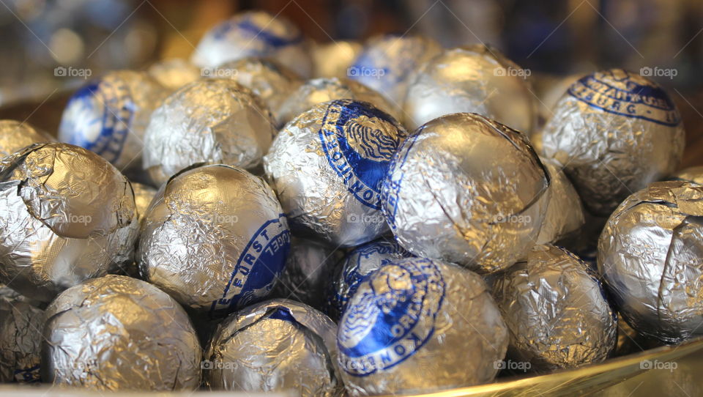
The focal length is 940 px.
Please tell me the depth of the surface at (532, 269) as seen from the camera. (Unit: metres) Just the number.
0.180
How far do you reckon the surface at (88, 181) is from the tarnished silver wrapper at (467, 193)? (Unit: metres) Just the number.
0.071
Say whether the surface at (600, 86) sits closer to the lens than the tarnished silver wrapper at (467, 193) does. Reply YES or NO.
NO
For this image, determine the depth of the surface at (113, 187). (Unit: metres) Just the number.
0.181
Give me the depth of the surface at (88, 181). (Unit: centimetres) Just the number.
17.8
